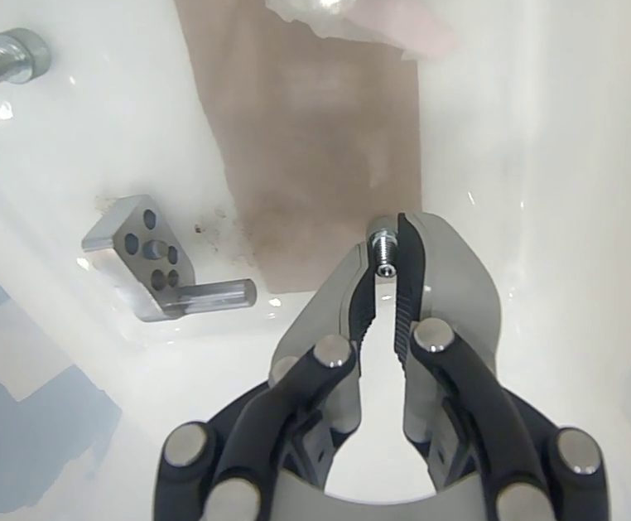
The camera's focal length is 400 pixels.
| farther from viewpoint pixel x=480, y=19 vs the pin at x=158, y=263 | The pin at x=158, y=263 |
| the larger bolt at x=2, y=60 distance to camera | 3.8 inches |
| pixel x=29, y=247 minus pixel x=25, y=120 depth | 1.2 inches |
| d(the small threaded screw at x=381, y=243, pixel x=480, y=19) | 2.7 inches |
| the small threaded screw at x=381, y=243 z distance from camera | 5.0 inches |
